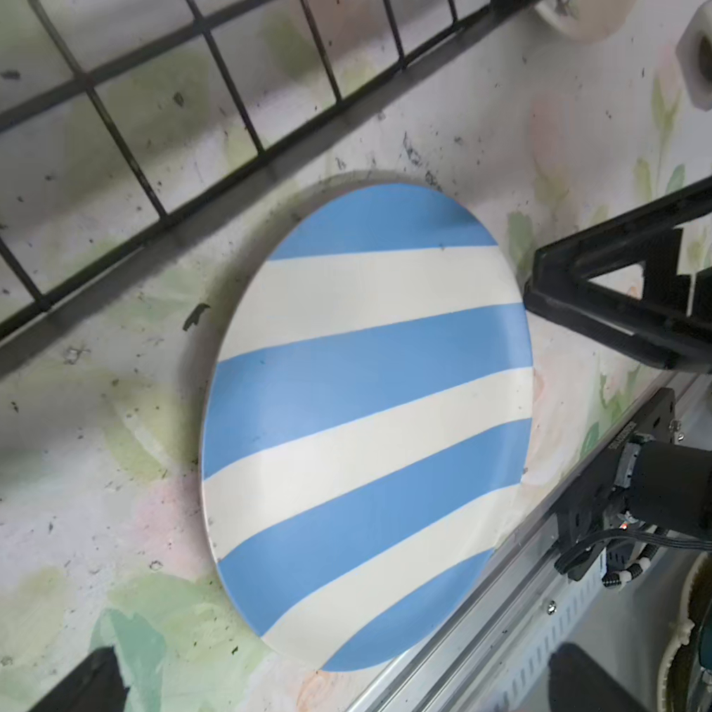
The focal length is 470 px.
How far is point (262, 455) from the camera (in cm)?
17.9
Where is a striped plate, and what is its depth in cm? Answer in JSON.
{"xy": [372, 388], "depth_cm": 21.4}
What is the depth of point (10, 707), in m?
0.14
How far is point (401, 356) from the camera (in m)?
0.22
